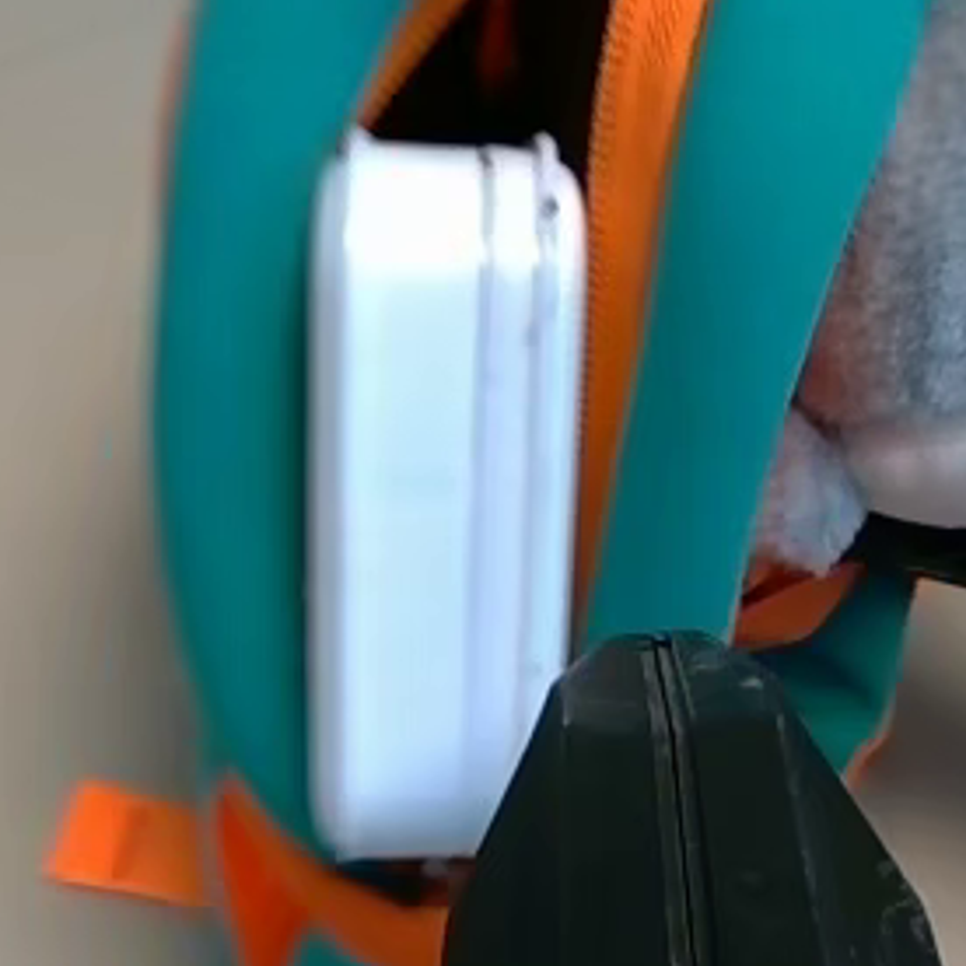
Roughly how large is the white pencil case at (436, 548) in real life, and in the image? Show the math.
Physical size ≈ 8.1 cm
Opposite edges: (425, 862), (452, 149)
Size in the image = √((452 - 425)² + (862 - 149)²) = 714 px
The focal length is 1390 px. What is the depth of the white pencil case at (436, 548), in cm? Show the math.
Distance from the camera = focal length · physical size / size in the image = 1390 · 8.1 / 714 = 15.8 cm
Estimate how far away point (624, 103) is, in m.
0.148
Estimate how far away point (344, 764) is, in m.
0.159
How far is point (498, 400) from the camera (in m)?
0.152
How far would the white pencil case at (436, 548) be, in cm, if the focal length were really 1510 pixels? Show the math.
Distance from the camera = focal length · physical size / size in the image = 1510 · 8.1 / 714 = 17.1 cm
